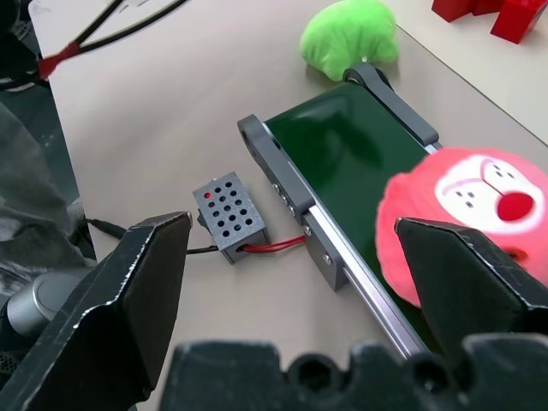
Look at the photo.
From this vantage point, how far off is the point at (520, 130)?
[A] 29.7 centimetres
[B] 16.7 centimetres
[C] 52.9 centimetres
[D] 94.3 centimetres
[A]
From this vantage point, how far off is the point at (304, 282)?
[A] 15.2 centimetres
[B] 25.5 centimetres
[B]
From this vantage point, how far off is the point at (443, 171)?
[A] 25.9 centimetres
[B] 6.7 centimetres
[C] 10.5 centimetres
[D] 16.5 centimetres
[D]
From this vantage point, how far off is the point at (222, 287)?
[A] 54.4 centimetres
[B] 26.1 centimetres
[B]
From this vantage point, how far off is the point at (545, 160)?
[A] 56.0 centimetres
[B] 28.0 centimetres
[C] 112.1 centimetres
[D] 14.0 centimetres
[B]
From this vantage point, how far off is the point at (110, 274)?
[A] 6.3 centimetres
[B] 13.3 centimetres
[A]
